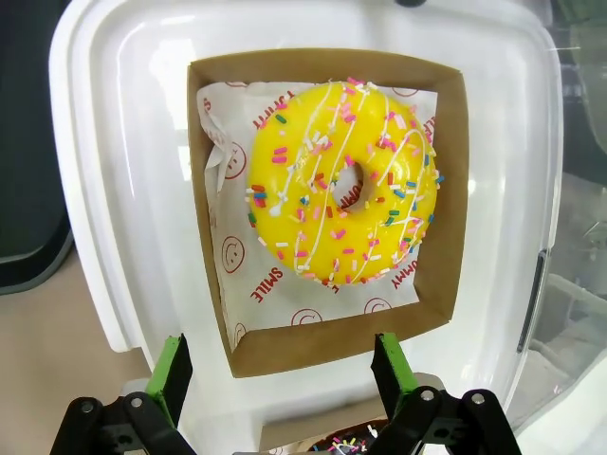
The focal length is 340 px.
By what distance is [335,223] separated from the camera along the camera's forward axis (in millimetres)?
142

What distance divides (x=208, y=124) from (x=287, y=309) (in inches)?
4.15

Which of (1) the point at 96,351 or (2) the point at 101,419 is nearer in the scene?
(2) the point at 101,419

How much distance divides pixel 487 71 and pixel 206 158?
0.609 ft

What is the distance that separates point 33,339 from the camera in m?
0.156

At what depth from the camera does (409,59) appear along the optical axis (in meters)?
0.138

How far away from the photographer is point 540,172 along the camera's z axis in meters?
0.213

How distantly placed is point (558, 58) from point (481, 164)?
108mm

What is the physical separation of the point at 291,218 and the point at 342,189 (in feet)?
0.178

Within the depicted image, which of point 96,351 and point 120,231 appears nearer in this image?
point 120,231

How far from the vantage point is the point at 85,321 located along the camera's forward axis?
0.164 m

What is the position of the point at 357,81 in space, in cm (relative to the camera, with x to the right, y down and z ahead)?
(2.5, -7.3, 14.9)

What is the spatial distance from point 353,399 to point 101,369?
0.172m

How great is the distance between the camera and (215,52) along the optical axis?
0.454 ft

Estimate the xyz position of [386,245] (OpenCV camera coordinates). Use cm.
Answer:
(3.7, 0.5, 15.0)

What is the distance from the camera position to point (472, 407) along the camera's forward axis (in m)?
0.082

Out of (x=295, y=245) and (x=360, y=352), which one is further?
(x=360, y=352)

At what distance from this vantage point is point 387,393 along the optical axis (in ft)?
0.364

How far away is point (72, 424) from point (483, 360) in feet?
1.017

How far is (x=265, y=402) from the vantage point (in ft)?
0.671

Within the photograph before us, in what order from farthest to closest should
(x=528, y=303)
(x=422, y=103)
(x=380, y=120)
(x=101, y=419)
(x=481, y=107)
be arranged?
(x=528, y=303), (x=481, y=107), (x=422, y=103), (x=380, y=120), (x=101, y=419)

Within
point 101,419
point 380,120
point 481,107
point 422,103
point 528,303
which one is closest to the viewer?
point 101,419

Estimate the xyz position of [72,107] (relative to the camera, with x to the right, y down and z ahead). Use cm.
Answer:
(-9.6, -5.3, 11.3)
